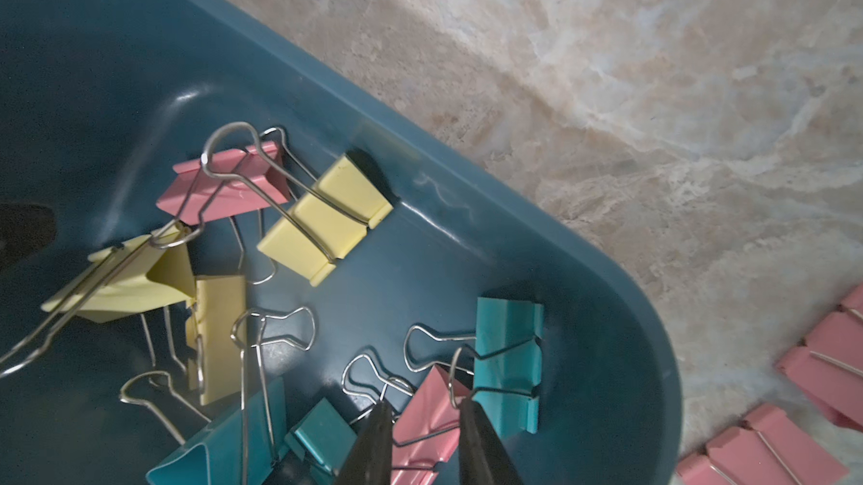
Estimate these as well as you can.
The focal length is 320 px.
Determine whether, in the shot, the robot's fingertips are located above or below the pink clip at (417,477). above
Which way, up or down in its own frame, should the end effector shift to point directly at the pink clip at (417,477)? down
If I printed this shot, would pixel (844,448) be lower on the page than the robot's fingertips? yes
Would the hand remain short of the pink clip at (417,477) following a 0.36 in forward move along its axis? yes
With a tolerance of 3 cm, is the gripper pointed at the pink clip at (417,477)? no
